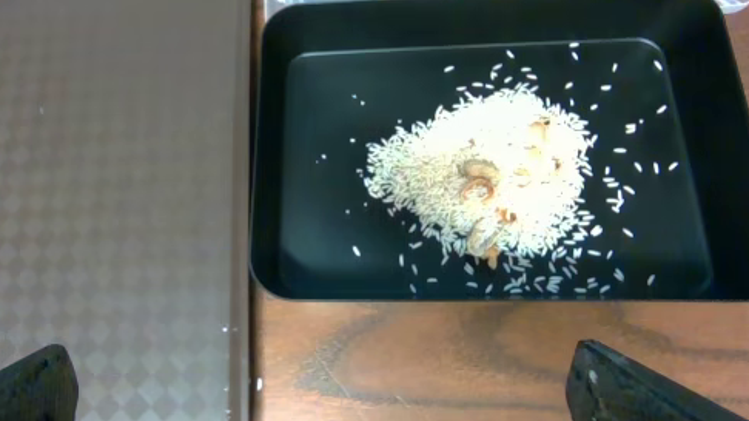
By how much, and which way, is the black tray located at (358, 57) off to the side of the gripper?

3.1 cm to the right, approximately.

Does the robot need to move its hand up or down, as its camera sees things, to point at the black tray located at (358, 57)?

It's up.

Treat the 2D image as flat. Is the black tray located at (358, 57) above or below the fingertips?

The black tray located at (358, 57) appears above the fingertips in the 2D image.

